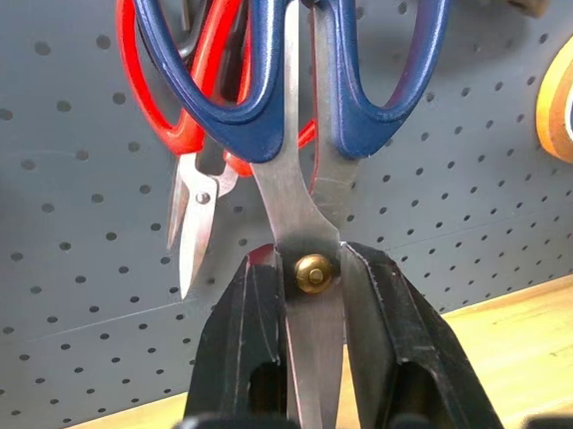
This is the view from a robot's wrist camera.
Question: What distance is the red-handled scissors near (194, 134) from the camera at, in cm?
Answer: 16.5 cm

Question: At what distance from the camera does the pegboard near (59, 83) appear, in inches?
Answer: 6.8 in

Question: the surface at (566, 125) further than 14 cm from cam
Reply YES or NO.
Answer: YES

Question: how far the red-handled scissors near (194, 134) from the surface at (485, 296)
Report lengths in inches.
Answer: 12.4 in

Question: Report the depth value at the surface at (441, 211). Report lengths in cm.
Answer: 28.5 cm

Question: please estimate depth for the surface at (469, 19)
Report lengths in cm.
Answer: 21.5 cm

